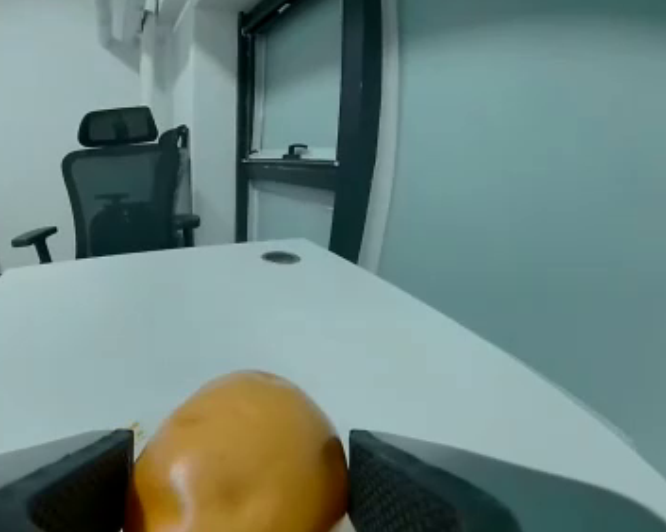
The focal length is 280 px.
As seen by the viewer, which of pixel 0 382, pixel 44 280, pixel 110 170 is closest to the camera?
pixel 0 382

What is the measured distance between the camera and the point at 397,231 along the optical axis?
38.27 inches

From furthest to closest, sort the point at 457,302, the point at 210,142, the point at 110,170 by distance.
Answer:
the point at 210,142
the point at 110,170
the point at 457,302

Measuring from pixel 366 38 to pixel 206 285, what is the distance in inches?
35.76

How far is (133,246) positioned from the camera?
40.95 inches

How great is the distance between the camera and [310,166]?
3.770ft

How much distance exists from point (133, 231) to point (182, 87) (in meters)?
1.124

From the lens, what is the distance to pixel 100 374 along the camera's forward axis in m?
0.180

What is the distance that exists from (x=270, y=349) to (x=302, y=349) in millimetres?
33

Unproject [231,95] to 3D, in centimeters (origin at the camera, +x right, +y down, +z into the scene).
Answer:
(-53.2, -101.0, 146.8)

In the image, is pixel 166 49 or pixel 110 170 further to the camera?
pixel 166 49

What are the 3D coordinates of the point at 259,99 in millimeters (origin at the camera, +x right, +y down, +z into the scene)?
(-369, -963, 1488)

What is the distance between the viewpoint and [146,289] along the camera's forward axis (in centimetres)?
33.4

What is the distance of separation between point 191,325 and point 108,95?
2676mm

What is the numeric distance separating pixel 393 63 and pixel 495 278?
698 millimetres

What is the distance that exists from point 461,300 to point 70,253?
287.6 cm

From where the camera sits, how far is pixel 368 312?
37.6 centimetres

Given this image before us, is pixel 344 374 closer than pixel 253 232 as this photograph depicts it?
Yes

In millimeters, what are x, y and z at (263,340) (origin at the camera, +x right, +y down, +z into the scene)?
(-69, 77, 280)

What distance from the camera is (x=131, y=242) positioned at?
1035mm

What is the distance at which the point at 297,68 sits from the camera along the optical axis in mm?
1210

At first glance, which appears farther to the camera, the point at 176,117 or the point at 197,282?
the point at 176,117

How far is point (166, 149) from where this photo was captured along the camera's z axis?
1074 mm
